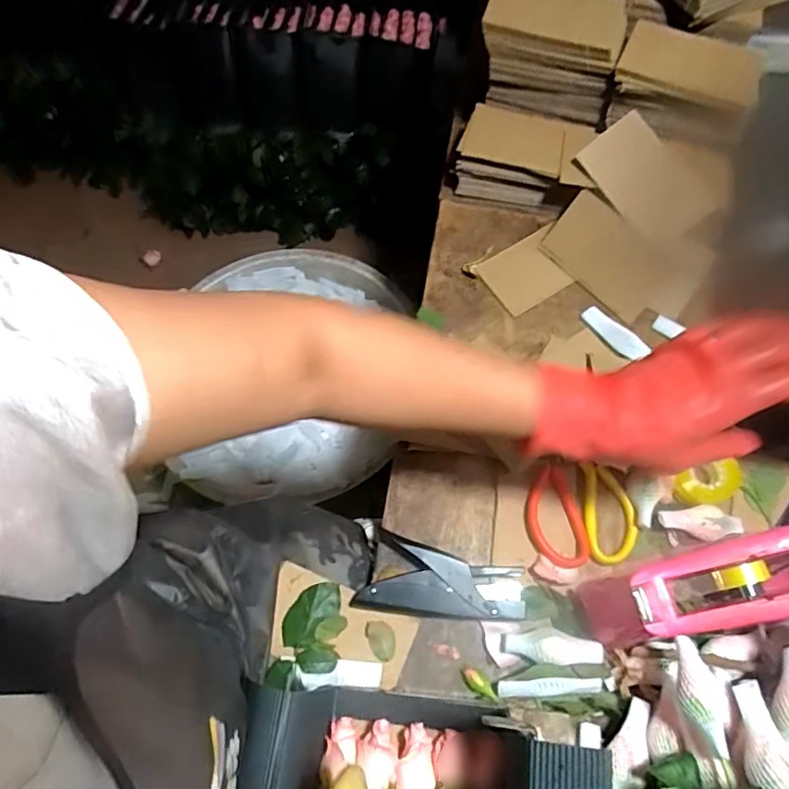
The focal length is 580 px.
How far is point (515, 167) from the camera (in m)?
0.64
